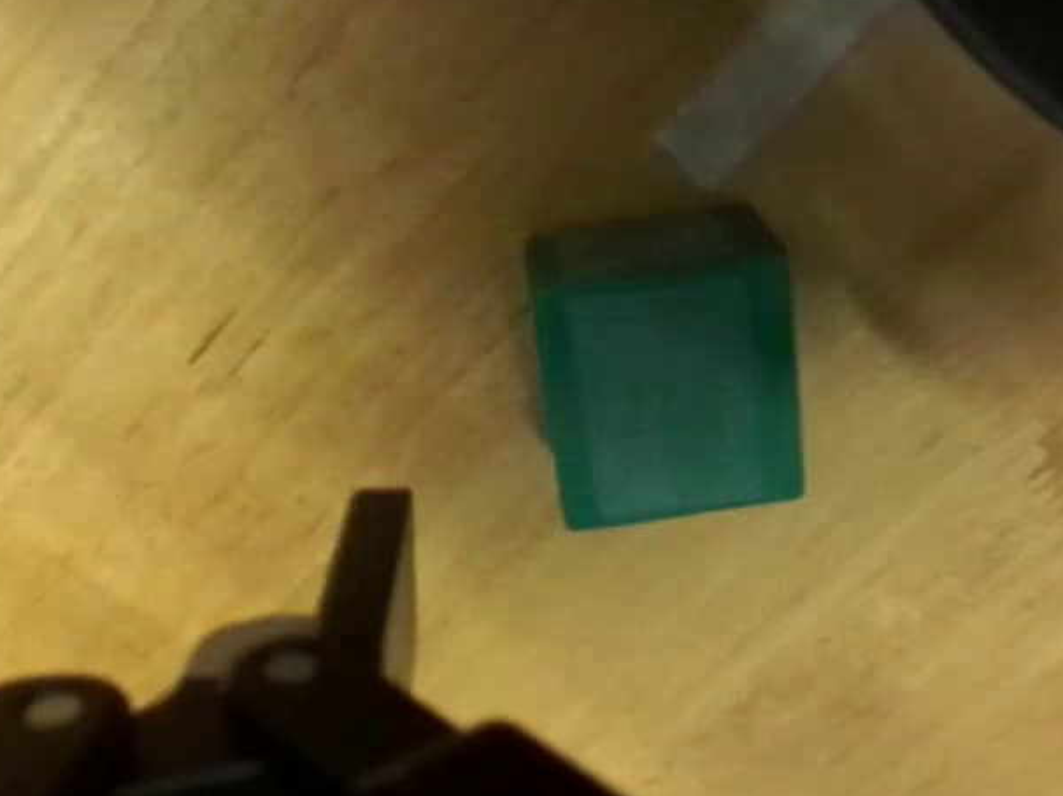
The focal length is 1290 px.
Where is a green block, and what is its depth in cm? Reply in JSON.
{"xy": [674, 398], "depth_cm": 18.7}
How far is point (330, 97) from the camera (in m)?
0.195
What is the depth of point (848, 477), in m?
0.225
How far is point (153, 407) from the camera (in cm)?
21.4
